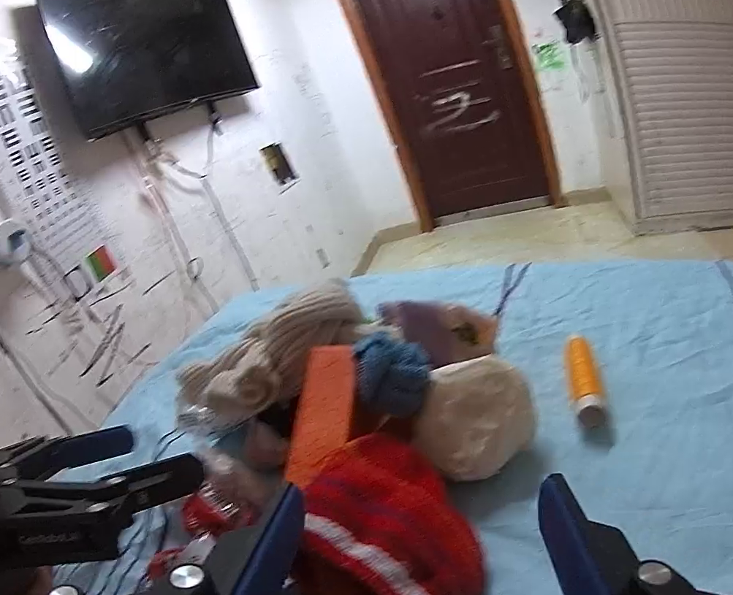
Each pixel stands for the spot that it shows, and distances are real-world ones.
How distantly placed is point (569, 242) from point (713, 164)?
0.849 metres

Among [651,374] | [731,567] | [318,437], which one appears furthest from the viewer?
[651,374]

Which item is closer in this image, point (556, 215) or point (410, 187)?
point (556, 215)

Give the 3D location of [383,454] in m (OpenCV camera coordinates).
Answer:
(0.006, 0.060, 0.164)

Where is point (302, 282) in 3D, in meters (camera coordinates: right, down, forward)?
(-0.271, -0.065, 1.889)

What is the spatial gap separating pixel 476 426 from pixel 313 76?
2618mm

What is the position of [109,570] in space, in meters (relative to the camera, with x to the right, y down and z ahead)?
(-0.164, 0.154, 0.202)

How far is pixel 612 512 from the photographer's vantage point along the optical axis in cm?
14.0

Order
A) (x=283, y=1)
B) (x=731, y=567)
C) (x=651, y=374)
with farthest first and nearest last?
1. (x=283, y=1)
2. (x=651, y=374)
3. (x=731, y=567)

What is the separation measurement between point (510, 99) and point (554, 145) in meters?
0.364

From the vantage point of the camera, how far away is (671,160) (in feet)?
5.345

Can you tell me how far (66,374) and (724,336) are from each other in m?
1.104

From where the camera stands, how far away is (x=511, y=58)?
215.8 centimetres

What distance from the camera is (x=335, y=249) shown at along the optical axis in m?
2.286

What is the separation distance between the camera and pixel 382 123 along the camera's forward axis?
2.511 m

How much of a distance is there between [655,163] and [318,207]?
1.609m

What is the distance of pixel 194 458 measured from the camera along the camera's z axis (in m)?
0.186

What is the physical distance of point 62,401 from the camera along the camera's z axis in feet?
2.663

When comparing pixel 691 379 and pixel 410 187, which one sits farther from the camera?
pixel 410 187

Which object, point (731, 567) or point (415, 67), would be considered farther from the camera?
point (415, 67)

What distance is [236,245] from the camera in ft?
4.998

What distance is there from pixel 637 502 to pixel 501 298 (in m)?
0.189

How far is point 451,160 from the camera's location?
255.1cm
